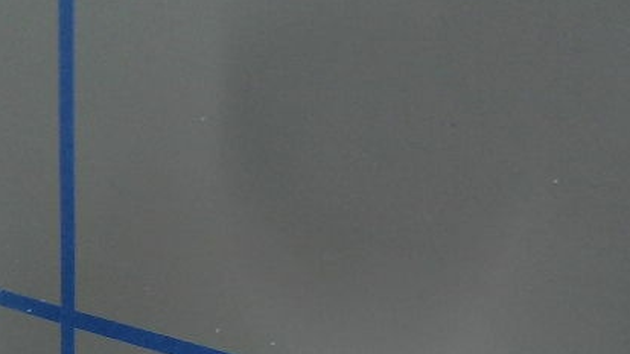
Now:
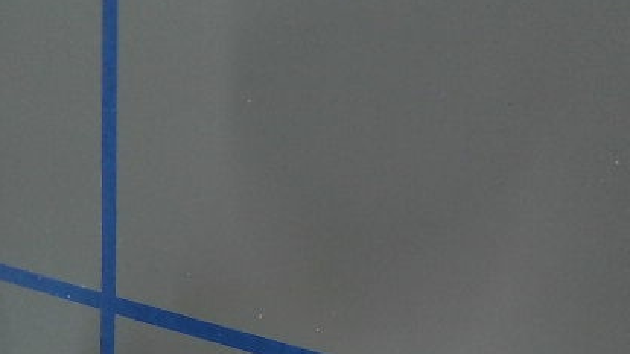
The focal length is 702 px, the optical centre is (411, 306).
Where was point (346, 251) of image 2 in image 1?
[300, 265]
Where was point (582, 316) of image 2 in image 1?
[528, 329]
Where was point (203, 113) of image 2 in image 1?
[160, 129]
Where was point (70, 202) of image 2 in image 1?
[30, 217]
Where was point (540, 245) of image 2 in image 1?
[487, 259]
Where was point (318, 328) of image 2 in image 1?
[274, 342]
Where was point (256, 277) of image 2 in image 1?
[212, 291]
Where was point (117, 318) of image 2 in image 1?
[77, 332]
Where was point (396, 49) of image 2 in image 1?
[346, 68]
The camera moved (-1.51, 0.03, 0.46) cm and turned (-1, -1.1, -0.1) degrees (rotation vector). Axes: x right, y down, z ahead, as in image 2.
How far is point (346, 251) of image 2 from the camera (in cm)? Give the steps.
In image 1: (300, 265)
Lens distortion: small
With the camera's turn undone = (300, 265) rotated by (1, 1.1, 0.1) degrees = (314, 253)
Shift in x = 314 - 346 = -32 px
Pixels from centre = 314 - 411 = -97 px
Depth = (focal length · move right - pixels from centre · move ahead) / shift = (702 · (-1.51) - (-97) · 0.46) / (-32) = (-1060.02 - (-44.62)) / (-32) = -1015.4 / (-32) = 31.7 cm
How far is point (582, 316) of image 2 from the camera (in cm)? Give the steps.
In image 1: (528, 329)
Lens distortion: small
With the camera's turn undone = (528, 329) rotated by (1, 1.1, 0.1) degrees = (542, 317)
Shift in x = 542 - 582 = -40 px
Pixels from centre = 542 - 411 = 131 px
Depth = (focal length · move right - pixels from centre · move ahead) / shift = (702 · (-1.51) - 131 · 0.46) / (-40) = (-1060.02 - 60.26) / (-40) = -1120.28 / (-40) = 28.0 cm
